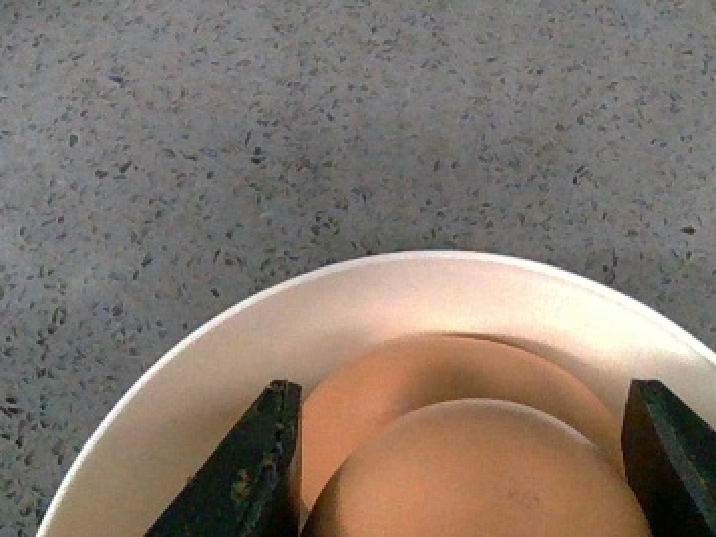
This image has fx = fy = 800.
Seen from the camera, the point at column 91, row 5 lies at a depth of 9.3 inches.
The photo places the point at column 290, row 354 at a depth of 5.3 inches.
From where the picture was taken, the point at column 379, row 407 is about 4.7 inches away.
